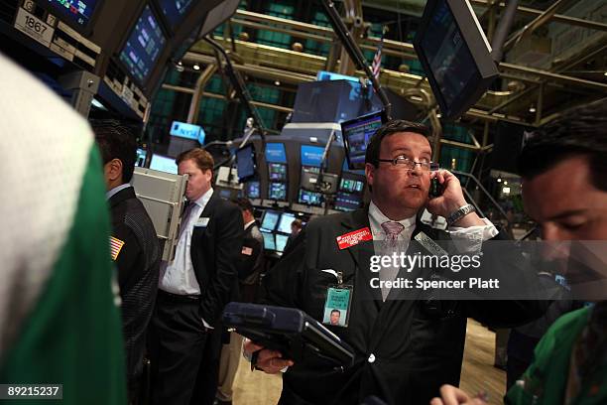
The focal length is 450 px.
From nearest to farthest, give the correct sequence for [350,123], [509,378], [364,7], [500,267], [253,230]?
[500,267] → [509,378] → [253,230] → [350,123] → [364,7]

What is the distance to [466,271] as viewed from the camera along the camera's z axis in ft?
5.44

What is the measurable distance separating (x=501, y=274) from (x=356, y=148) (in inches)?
214

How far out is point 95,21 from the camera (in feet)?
9.50

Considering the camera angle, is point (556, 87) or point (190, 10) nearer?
point (190, 10)

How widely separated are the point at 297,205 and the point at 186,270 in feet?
25.5

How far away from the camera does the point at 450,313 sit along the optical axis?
1.70m

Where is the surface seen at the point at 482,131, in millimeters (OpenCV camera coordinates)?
(6680, -2646, 16844)

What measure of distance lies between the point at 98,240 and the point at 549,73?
11.4 metres

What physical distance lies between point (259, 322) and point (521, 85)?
1249 centimetres

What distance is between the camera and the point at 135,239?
192 centimetres

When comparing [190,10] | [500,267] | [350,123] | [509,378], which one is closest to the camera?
[500,267]

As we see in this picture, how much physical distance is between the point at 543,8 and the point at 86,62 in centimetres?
980

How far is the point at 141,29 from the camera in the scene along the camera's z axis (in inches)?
139

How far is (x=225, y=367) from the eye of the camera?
4102 millimetres

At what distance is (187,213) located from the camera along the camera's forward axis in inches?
140

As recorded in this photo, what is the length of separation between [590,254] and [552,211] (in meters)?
0.13

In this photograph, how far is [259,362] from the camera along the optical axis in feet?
5.13

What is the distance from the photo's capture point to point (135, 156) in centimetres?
217

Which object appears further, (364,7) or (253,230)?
(364,7)

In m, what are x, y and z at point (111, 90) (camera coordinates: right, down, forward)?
(-1.38, -0.80, 3.24)

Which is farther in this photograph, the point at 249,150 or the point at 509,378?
the point at 249,150

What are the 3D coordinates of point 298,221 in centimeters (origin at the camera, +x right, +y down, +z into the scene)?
(-11, 37, 873)
